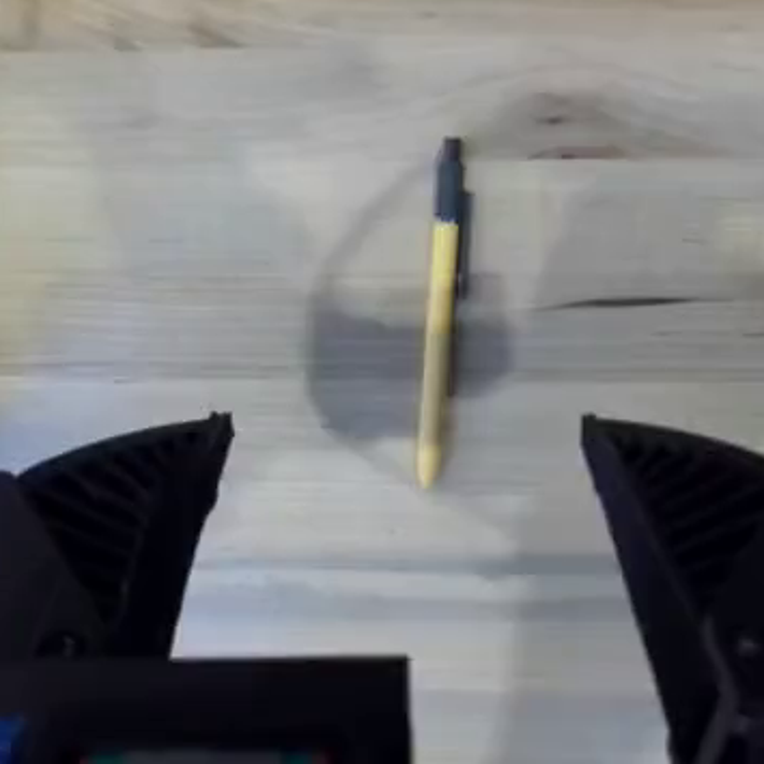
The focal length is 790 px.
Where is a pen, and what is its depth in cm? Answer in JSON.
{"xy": [448, 201], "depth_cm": 31.5}
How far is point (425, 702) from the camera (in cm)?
36.5
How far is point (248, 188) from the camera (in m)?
0.328
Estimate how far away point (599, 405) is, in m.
0.334
